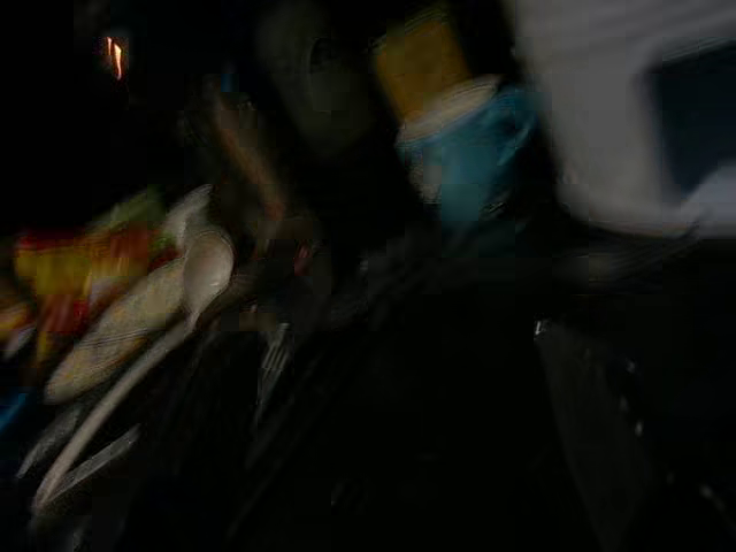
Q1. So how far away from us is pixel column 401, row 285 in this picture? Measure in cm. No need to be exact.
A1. 34 cm or so.

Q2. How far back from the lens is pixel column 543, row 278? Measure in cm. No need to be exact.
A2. Somewhere near 28 cm.

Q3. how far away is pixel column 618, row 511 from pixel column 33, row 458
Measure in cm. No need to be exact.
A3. It comes to 49 cm.

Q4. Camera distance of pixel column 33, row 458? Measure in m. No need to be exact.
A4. Around 0.41 m.

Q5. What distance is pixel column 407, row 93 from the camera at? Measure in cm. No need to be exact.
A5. Somewhere near 41 cm.

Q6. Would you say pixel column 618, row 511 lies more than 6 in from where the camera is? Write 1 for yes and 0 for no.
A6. 0

